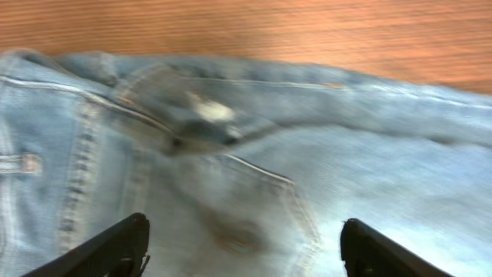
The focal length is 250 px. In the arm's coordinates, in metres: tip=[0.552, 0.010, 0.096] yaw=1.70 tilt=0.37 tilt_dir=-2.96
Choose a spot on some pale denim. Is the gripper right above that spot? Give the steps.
Pale denim: pixel (255, 150)
Where the gripper would land: (248, 171)
Gap right in the picture: about 0.005 m
Gap up in the picture: about 0.016 m
Picture right, in the arm's axes = (cos(yaw), sin(yaw)) = (cos(1.70), sin(1.70)) = (-0.129, 0.992)
Picture up, in the arm's axes = (-sin(yaw), cos(yaw)) = (-0.992, -0.129)
Move = gap right * picture right + gap up * picture up = 0.005 * (-0.129, 0.992) + 0.016 * (-0.992, -0.129) = (-0.017, 0.003) m
Target = tip + move = (0.552, 0.010) + (-0.017, 0.003) = (0.535, 0.013) m
Length of the move = sqrt((-0.017)^2 + 0.003^2) = 0.017 m
Lined up (within 0.02 m)? 0.017 < 0.02, so yes
